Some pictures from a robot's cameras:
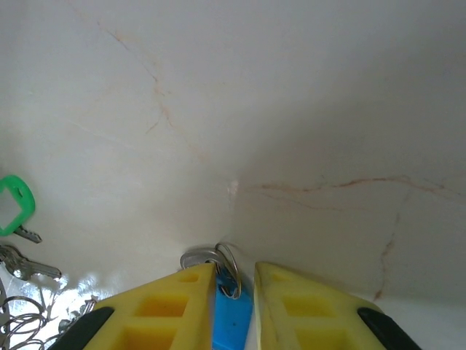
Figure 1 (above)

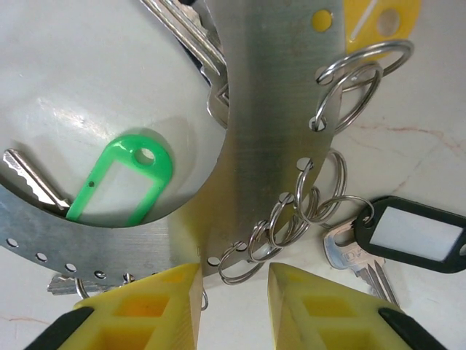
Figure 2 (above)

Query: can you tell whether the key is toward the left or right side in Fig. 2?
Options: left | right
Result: right
